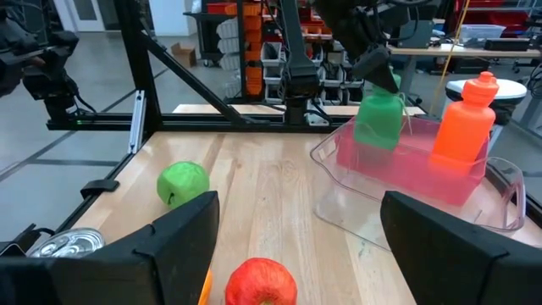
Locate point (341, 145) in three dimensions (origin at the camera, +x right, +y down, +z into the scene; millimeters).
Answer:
(137, -15, 543)

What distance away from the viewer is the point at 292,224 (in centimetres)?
42.2

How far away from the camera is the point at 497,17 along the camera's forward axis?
10.520 feet

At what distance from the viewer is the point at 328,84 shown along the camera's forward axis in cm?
241.9

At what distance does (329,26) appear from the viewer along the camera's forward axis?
17.64 inches

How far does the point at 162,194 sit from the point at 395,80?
1.452 ft

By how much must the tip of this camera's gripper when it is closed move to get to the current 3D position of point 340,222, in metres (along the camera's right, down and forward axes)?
(0.095, 0.090, 0.314)

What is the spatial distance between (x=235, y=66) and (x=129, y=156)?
239.9 cm

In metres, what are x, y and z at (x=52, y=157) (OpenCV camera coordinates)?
(-1.858, 0.036, 2.254)

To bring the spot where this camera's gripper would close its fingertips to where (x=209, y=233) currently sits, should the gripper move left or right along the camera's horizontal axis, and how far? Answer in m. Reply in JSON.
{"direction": "left", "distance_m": 0.032}

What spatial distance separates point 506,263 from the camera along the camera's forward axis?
5.4 cm

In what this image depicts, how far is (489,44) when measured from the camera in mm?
2091

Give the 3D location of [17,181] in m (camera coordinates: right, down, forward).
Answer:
(-1.873, 0.211, 1.957)

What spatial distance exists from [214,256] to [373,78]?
0.383m

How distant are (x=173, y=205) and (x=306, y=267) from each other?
0.223m

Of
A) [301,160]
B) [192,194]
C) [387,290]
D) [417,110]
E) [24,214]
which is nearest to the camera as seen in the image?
[387,290]

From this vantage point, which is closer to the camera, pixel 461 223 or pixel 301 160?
pixel 461 223

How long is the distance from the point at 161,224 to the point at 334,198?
426 millimetres

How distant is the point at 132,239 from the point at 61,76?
79.2 cm

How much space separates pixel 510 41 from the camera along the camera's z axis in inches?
81.61

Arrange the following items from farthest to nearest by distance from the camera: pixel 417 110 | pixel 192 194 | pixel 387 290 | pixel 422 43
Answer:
pixel 422 43 → pixel 417 110 → pixel 192 194 → pixel 387 290

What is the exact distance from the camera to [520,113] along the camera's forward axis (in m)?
2.789

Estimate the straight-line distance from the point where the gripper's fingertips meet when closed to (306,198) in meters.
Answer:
0.373

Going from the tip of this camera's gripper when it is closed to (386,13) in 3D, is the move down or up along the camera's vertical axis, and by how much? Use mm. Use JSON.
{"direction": "up", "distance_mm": 242}

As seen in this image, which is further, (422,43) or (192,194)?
(422,43)

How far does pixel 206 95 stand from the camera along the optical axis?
2.152 ft
